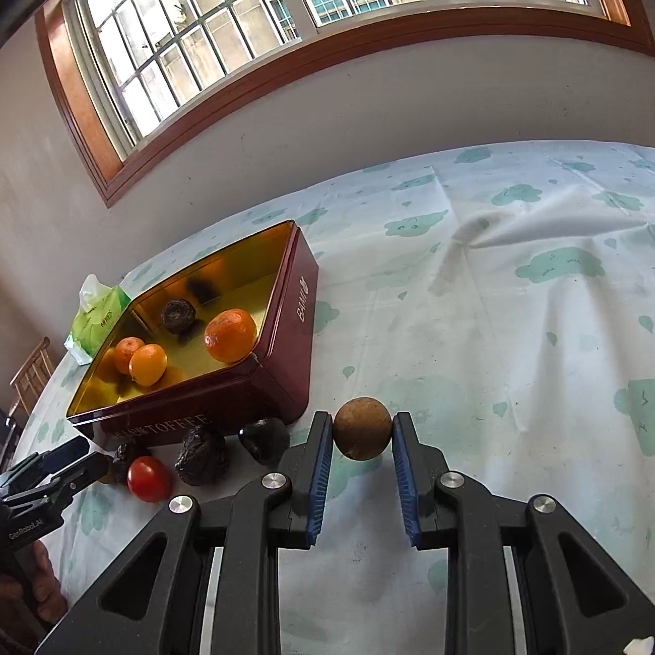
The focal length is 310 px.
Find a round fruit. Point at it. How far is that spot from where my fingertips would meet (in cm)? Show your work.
Where the fingertips would meet: pixel (364, 428), depth ≈ 12.9 cm
Round fruit: pixel (362, 428), depth ≈ 11.4 cm
Forward = object depth − fingertip depth = 11.4 − 12.9 = -1.5 cm
Right of the fingertips ≈ -0.1 cm
Down from the fingertips ≈ -0.5 cm
Distance = √(forward² + right² + down²) = √((-1.5)² + (-0.1)² + (-0.5)²) = 1.6 cm
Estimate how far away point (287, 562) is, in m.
0.112
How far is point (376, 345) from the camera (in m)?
0.189
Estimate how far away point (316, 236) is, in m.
0.341
